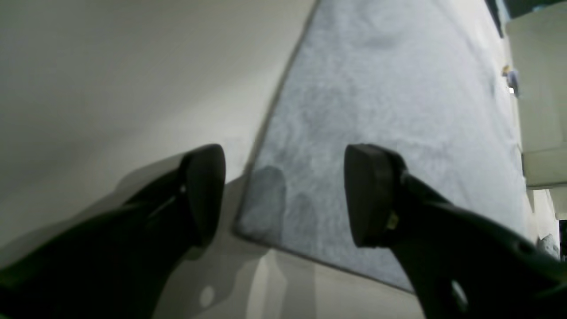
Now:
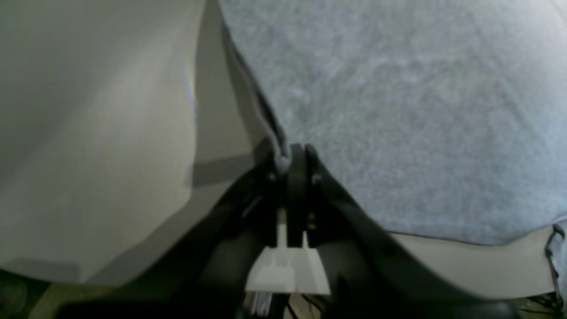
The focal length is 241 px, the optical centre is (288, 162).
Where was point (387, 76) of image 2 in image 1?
hidden
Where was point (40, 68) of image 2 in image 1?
[77, 85]
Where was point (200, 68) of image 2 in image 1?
[259, 139]
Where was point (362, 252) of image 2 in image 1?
on the gripper
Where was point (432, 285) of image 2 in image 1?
on the gripper
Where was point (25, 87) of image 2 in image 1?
[46, 103]
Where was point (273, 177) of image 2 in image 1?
on the gripper
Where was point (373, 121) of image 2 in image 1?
hidden
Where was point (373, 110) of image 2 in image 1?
hidden
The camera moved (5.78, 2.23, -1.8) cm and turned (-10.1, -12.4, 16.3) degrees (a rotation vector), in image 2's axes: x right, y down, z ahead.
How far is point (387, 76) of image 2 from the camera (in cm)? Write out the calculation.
In image 1: hidden, so can't triangulate
Depth ~ 19.0 cm
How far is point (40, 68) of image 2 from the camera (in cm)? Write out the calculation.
In image 1: (77, 85)
Lens distortion: small
Without the rotation = (77, 85) rotated by (10.1, 12.4, -16.3) degrees = (132, 102)
Shift in x = 132 - 40 = 92 px
Pixels from centre = 132 - 288 = -156 px
Depth = (focal length * move right - pixels from centre * move ahead) / shift = (241 * 5.78 - (-156) * (-1.8)) / 92 = (1392.98 - 280.8) / 92 = 1112.18 / 92 = 12.1 cm
